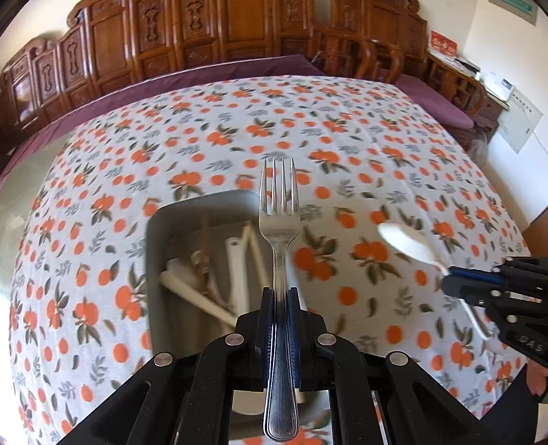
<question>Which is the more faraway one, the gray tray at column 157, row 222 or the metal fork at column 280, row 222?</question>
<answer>the gray tray</answer>
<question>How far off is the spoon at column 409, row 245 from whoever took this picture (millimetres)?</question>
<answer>approximately 156 mm</answer>
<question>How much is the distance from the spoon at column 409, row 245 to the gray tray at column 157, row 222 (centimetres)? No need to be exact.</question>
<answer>approximately 22 cm</answer>
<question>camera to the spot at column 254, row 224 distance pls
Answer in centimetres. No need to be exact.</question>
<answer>approximately 26 cm</answer>
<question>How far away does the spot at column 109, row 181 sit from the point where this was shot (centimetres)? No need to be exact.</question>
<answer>approximately 30 cm</answer>
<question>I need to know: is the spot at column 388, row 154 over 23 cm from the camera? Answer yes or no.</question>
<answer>yes</answer>
